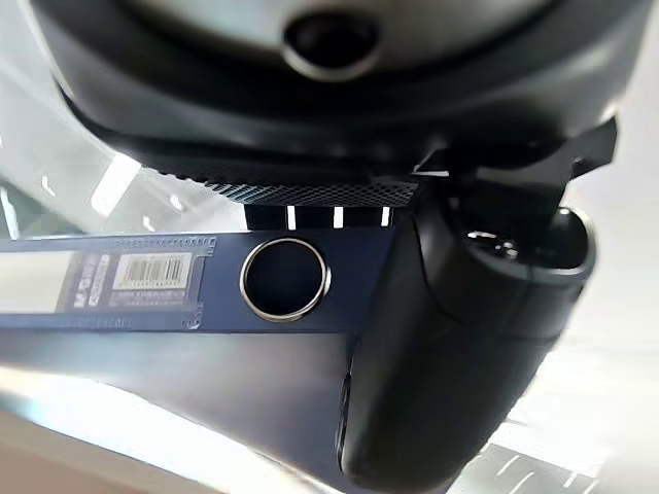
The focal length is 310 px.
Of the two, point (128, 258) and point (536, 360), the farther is point (128, 258).
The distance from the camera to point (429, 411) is 2.8 inches.
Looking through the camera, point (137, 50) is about 1.9 inches away.
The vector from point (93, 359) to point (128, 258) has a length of 1.5 inches.
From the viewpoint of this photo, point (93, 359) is 4.6 inches away.
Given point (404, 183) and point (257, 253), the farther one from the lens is point (257, 253).
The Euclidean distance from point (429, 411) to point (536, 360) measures 1.0 inches.
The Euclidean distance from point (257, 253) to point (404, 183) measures 2.3 inches.
